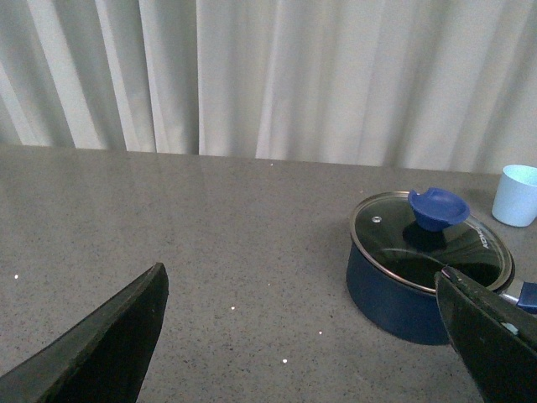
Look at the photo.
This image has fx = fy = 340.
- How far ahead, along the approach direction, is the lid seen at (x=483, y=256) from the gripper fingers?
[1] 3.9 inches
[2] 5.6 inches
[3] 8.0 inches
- [3] 8.0 inches
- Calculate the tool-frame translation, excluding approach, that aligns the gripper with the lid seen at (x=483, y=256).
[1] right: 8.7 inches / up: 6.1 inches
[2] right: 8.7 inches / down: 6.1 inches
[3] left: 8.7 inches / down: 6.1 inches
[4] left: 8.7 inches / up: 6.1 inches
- [2] right: 8.7 inches / down: 6.1 inches
